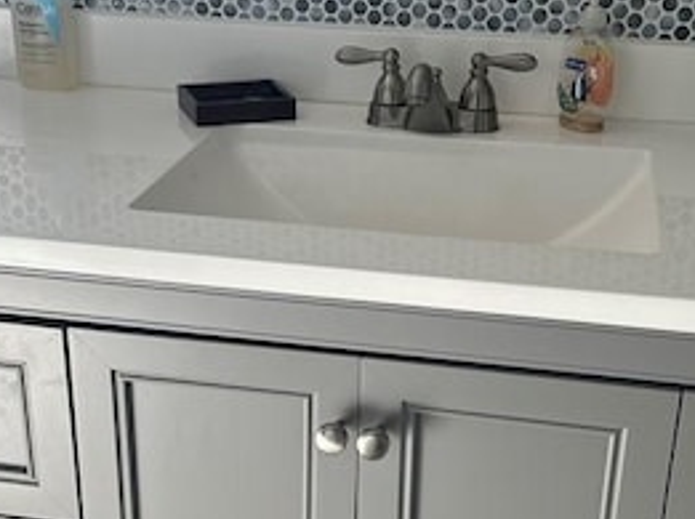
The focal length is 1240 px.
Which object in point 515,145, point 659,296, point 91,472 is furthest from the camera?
point 515,145

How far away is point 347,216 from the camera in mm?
1420

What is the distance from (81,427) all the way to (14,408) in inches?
2.7

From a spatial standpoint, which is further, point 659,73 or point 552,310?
point 659,73

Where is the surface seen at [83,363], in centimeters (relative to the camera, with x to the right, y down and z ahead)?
(-25, 10, 115)

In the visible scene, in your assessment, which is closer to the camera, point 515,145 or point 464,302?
point 464,302

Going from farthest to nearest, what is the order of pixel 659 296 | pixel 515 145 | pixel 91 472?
pixel 515 145 → pixel 91 472 → pixel 659 296

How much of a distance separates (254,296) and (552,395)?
274 millimetres

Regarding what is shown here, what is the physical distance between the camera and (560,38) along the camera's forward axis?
58.9 inches

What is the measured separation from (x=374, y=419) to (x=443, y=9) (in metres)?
0.61

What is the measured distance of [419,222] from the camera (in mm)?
1415

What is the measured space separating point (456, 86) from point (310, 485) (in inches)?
23.2

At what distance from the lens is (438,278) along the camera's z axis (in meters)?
1.03

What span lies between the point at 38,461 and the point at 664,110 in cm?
83

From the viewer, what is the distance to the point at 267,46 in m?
1.56

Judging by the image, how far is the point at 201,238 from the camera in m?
1.11

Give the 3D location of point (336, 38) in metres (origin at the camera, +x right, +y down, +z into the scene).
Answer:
(-0.01, -0.27, 1.54)

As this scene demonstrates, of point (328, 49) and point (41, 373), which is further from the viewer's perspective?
point (328, 49)

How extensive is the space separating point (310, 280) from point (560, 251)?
223 millimetres

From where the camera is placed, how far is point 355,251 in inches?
42.7

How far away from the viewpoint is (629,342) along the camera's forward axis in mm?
1038

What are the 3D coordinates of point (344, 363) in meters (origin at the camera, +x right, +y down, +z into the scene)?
(0.00, 0.09, 1.10)

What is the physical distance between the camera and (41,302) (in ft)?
3.73
